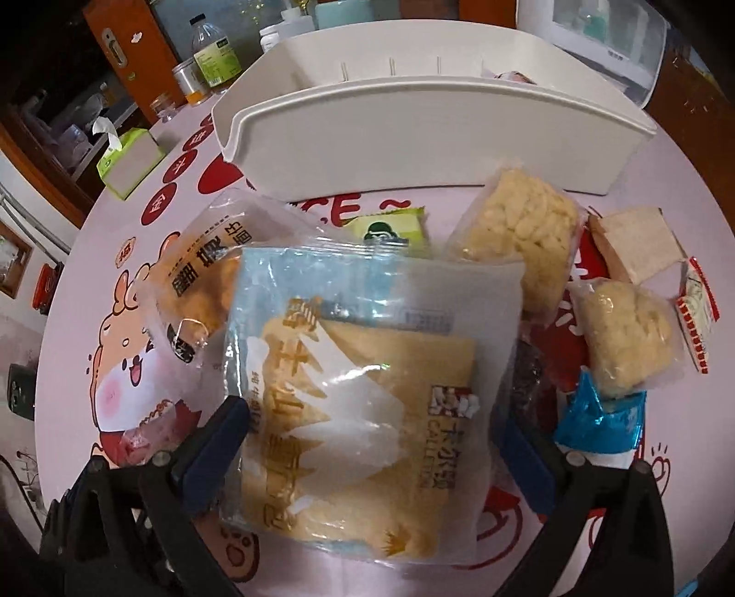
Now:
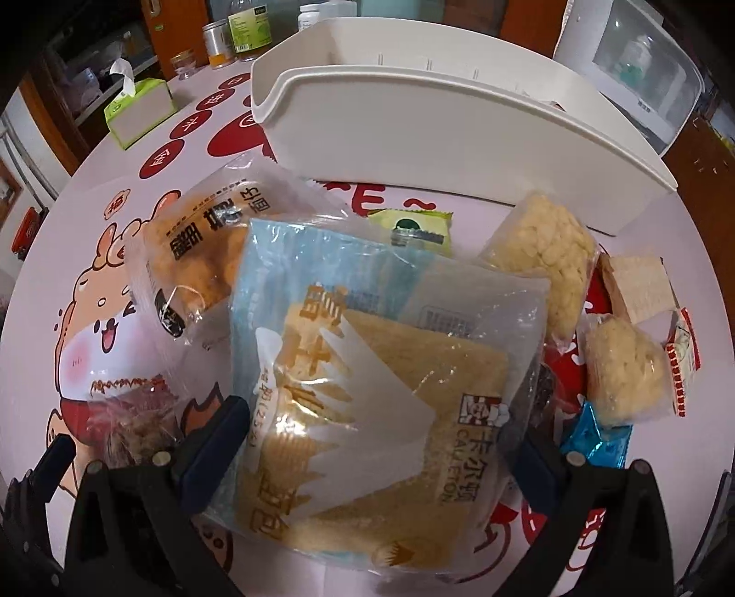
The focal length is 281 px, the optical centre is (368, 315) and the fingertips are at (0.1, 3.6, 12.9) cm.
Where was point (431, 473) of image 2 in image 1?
[407, 463]
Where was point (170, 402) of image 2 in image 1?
[194, 422]
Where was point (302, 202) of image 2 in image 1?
[281, 226]
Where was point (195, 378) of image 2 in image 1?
[210, 397]
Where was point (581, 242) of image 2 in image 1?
[559, 210]
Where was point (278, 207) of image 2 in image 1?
[260, 235]
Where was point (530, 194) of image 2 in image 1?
[500, 172]
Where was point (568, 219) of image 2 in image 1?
[542, 188]
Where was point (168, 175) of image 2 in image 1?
[167, 218]
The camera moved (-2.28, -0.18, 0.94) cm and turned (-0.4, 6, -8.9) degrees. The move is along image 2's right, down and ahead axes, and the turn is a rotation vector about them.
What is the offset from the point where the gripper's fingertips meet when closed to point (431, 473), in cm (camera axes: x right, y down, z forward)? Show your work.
Match in image 1: (407, 463)
Lens distortion: too large to triangulate
Depth by eye ≈ 8.2 cm
Right of the camera ≈ 2.1 cm
Down from the camera ≈ 5.3 cm
From the fingertips = (right, down, depth) - fingertips = (2.1, 5.3, 8.2) - (0.1, 3.6, 12.9) = (2.0, 1.7, -4.7) cm
Between the fingers? no
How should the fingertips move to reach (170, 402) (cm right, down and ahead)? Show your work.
Match in image 1: (194, 422)
Lens distortion: large, but it mostly cancels out here
With the camera's turn undone = (194, 422) rotated by (0.4, -6, 8.9) degrees = (135, 395)
Parallax in x = 135 - 170 = -35 px
Pixels from centre = 135 - 368 = -233 px
Depth = (focal length * move right - pixels from centre * move ahead) / parallax = (281 * (-2.28) - (-233) * 0.94) / (-35) = (-640.68 - (-219.02)) / (-35) = -421.66 / (-35) = 12.0 cm
Right of the camera ≈ -10.8 cm
Down from the camera ≈ 4.8 cm
From the fingertips = (right, down, depth) - fingertips = (-10.8, 4.8, 12.0) - (0.1, 3.6, 12.9) = (-10.9, 1.2, -0.9) cm
Between the fingers? no
